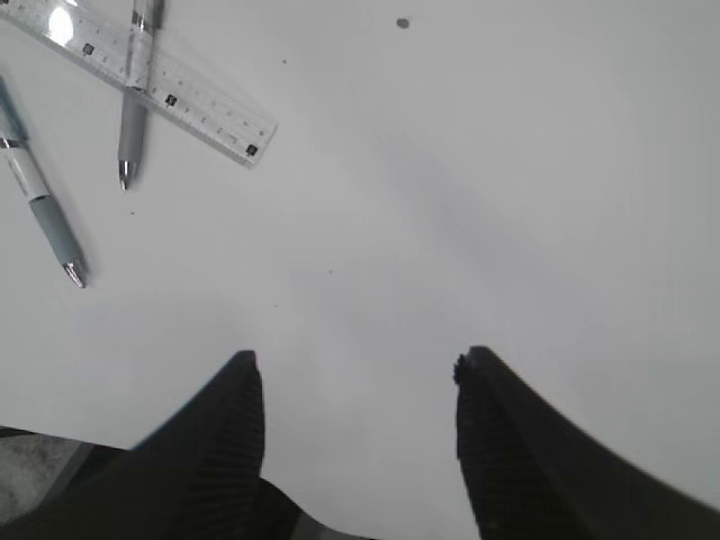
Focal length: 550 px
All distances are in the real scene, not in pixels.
Going straight from the spot at pixel 288,404 to the spot at pixel 199,376 covers 5 cm.
Between the spot at pixel 154,60 and the spot at pixel 21,327, the distance is 18 cm.
As the crow flies, the spot at pixel 194,82 to the spot at pixel 448,110 is 14 cm.
The image puts the spot at pixel 288,404 at a depth of 32 cm.
